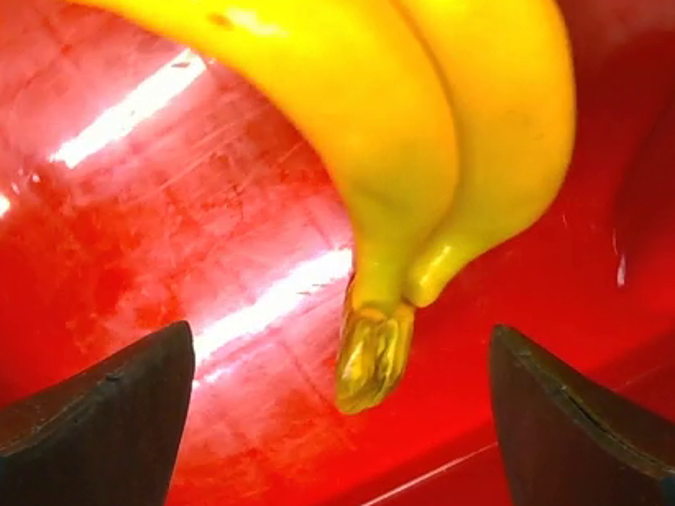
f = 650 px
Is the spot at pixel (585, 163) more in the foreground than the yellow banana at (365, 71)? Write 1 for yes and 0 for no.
0
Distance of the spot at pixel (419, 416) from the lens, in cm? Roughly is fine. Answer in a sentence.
The z-distance from the camera to the spot at pixel (419, 416) is 25 cm.
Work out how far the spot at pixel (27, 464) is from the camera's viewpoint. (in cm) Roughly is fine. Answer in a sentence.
The camera is separated from the spot at pixel (27, 464) by 8 cm.
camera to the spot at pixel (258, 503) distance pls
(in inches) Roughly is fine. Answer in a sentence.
In this image, the depth of the spot at pixel (258, 503) is roughly 11 in.
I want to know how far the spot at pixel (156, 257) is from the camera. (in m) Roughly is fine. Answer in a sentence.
Looking through the camera, the spot at pixel (156, 257) is about 0.24 m away.
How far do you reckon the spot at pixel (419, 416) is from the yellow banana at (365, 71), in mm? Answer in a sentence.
The 3D distance between the spot at pixel (419, 416) and the yellow banana at (365, 71) comes to 152 mm.
